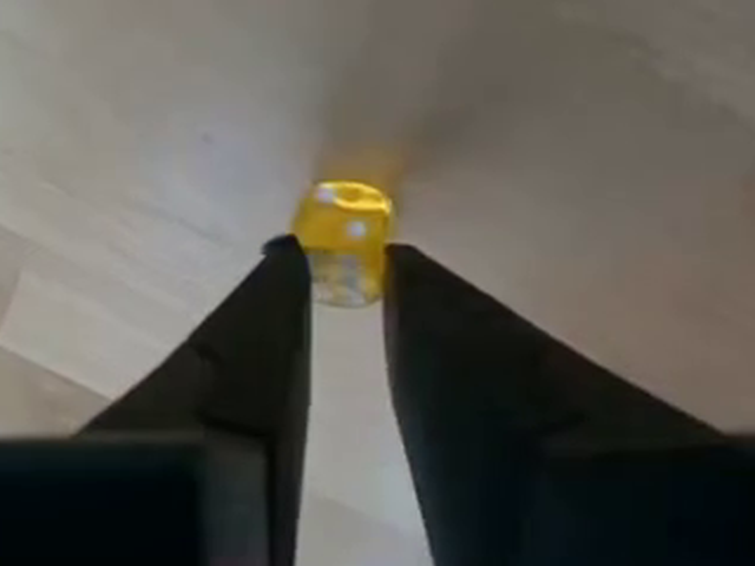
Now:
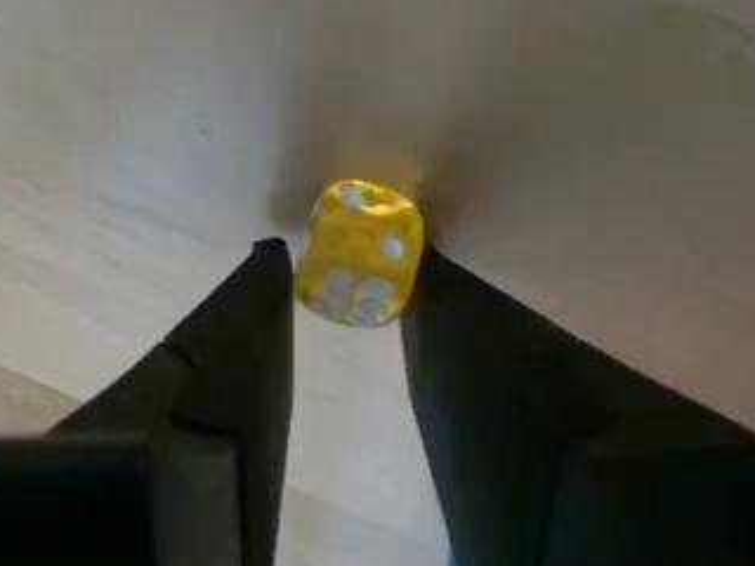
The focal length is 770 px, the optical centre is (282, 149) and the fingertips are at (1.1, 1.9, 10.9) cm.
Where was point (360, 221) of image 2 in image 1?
[337, 213]
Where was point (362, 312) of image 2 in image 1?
[339, 292]
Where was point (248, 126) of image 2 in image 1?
[247, 135]
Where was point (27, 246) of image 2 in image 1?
[56, 244]
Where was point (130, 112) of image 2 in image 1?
[145, 123]
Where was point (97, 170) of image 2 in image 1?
[119, 175]
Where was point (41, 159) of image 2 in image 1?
[69, 164]
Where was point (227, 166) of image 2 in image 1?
[229, 170]
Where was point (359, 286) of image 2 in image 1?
[337, 268]
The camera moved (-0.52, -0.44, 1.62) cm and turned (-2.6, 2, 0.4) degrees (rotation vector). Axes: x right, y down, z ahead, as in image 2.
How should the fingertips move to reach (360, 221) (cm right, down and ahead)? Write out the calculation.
Same point in image 1: (337, 213)
Lens distortion: small
Corrected for the turn = (337, 213) rotated by (2.6, -2, -0.4) degrees = (310, 178)
Parallax in x = 310 - 360 = -50 px
Pixels from centre = 310 - 282 = 28 px
Depth = (focal length · move right - pixels from centre · move ahead) / parallax = (770 · (-0.52) - 28 · 1.62) / (-50) = (-400.4 - 45.36) / (-50) = -445.76 / (-50) = 8.9 cm
Right of the camera = (x - centre x) · depth / focal length = (360 - 282) · 8.9 / 770 = 0.9 cm
Down from the camera = (y - centre y) · depth / focal length = (221 - 149) · 8.9 / 770 = 0.8 cm
From the fingertips = (right, down, depth) - fingertips = (0.9, 0.8, 8.9) - (1.1, 1.9, 10.9) = (-0.2, -1.1, -2.0) cm
Between the fingers? maybe
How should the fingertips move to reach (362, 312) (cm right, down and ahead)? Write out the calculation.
Same point in image 1: (339, 292)
Lens distortion: small
Corrected for the turn = (339, 292) rotated by (2.6, -2, -0.4) degrees = (313, 256)
Parallax in y = 256 - 312 = -56 px
Pixels from centre = 256 - 149 = 107 px
Depth = (focal length · move down - pixels from centre · move ahead) / parallax = (770 · (-0.44) - 107 · 1.62) / (-56) = (-338.8 - 173.34) / (-56) = -512.14 / (-56) = 9.1 cm
Right of the camera = (x - centre x) · depth / focal length = (362 - 282) · 9.1 / 770 = 0.9 cm
Down from the camera = (y - centre y) · depth / focal length = (312 - 149) · 9.1 / 770 = 1.9 cm
From the fingertips = (right, down, depth) - fingertips = (0.9, 1.9, 9.1) - (1.1, 1.9, 10.9) = (-0.2, 0.0, -1.8) cm
Between the fingers? yes
